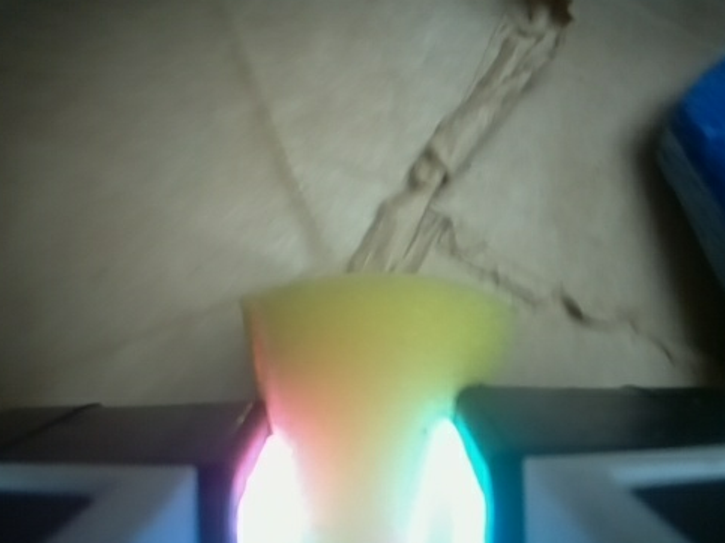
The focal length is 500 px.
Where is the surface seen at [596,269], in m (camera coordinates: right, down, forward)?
(0.041, 0.000, 0.088)

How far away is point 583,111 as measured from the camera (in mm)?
90

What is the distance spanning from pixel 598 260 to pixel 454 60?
43 mm

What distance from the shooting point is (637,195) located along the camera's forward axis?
9.0 centimetres

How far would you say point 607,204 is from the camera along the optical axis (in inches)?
3.51

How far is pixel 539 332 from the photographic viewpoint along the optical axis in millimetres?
85

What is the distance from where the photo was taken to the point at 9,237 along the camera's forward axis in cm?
7.7

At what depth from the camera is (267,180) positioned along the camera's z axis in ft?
0.271

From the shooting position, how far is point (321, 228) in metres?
0.083

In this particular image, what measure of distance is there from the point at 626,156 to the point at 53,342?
10.5cm

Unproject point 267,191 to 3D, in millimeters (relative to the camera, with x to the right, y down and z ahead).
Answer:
(-16, -13, 82)

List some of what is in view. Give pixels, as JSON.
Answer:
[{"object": "yellow sponge", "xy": [371, 342]}]

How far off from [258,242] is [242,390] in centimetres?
2.4

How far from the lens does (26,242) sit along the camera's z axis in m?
0.078

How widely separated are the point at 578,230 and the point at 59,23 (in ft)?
0.326
